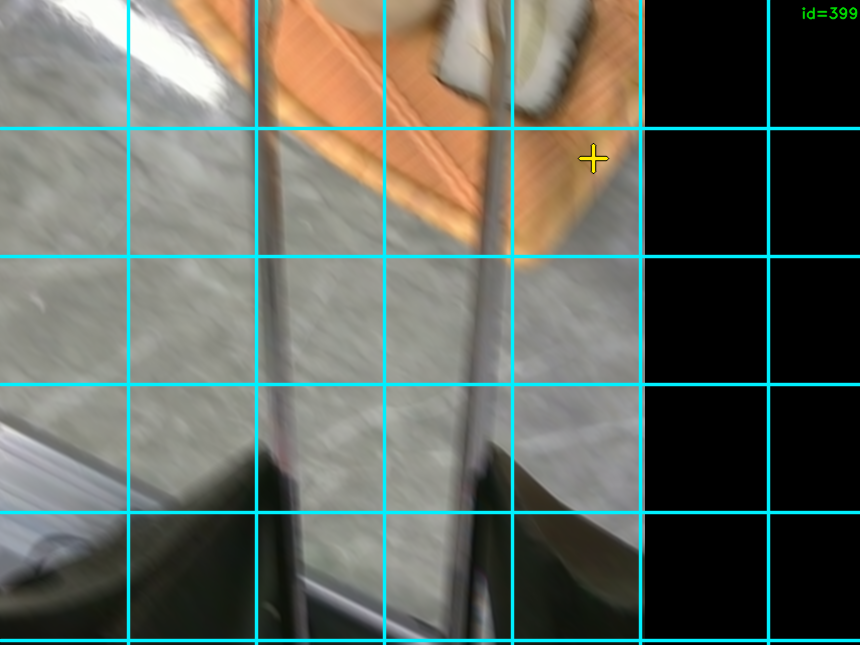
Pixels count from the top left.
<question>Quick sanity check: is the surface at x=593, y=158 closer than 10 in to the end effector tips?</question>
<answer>yes</answer>
